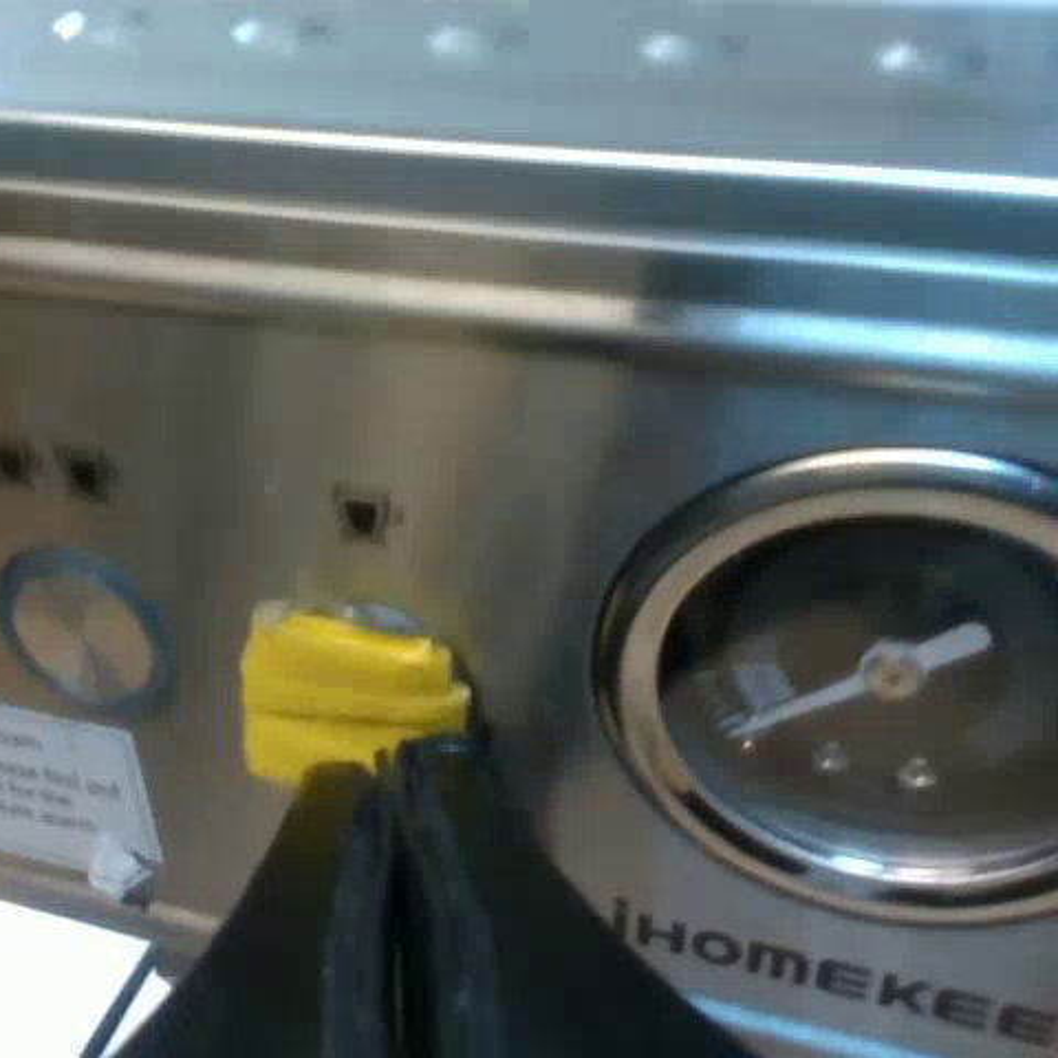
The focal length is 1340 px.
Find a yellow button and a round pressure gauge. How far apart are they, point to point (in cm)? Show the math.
Yellow button: pixel (344, 688), depth ~ 12.3 cm
Round pressure gauge: pixel (860, 671), depth ~ 11.5 cm
Difference across the image ~ 4.4 cm
Depth difference = 12.3 - 11.5 = 0.8 cm
Total distance = sqrt(difference across the image**2 + depth difference**2) = sqrt(4.4**2 + 0.8**2) = 4.5 cm
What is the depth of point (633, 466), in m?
0.110
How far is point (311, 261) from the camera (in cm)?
10.8
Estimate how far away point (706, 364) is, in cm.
10.3
